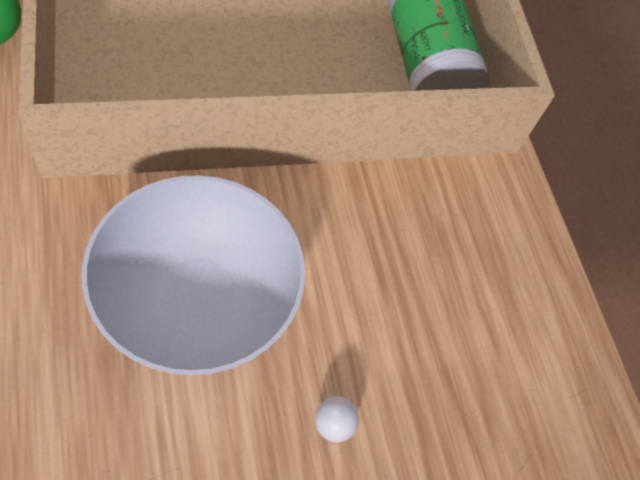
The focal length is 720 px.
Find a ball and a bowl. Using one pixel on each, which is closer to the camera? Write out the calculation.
Ball: at (337, 419), depth ≈ 45.4 cm
Bowl: at (193, 275), depth ≈ 51.2 cm
Comparison: 45.4 < 51.2
Closer: ball
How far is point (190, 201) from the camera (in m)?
0.51
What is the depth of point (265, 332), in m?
0.48
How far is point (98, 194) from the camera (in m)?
0.54
